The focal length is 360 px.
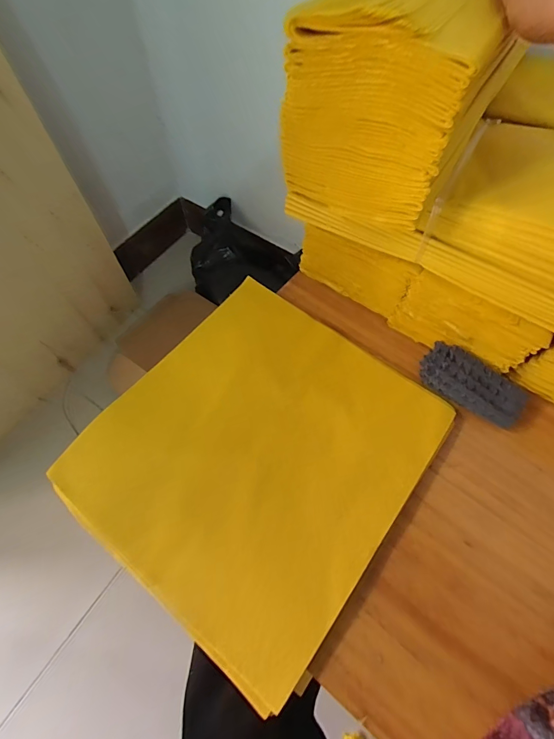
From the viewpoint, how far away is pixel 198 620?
0.997 feet

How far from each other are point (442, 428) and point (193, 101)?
3.003ft

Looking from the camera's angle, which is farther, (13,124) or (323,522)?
(13,124)

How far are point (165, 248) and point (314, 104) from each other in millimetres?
917

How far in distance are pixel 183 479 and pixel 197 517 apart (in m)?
0.038

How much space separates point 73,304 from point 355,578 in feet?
2.838

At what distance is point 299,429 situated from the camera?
15.43 inches

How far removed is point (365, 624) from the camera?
31.4 centimetres

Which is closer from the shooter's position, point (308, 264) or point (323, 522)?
point (323, 522)

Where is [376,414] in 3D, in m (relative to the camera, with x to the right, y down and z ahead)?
(0.110, 0.050, 0.398)

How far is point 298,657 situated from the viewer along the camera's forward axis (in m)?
0.295

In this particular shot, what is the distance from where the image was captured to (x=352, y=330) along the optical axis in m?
0.466

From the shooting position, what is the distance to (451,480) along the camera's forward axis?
37.4 cm

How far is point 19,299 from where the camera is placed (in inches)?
30.85

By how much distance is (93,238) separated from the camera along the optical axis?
797 millimetres

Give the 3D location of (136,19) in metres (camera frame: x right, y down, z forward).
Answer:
(-0.282, -0.702, 0.722)

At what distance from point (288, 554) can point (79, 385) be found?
0.790 metres

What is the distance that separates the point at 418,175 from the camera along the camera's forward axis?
286 millimetres

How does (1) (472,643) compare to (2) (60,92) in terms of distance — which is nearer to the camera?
(1) (472,643)

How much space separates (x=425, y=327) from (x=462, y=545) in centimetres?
23.8

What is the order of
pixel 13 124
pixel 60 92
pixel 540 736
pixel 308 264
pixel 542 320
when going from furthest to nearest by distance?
pixel 60 92
pixel 13 124
pixel 308 264
pixel 542 320
pixel 540 736

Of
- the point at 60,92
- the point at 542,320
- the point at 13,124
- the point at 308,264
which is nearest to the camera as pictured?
the point at 542,320

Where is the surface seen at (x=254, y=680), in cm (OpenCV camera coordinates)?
(-1.8, 24.7, 28.7)
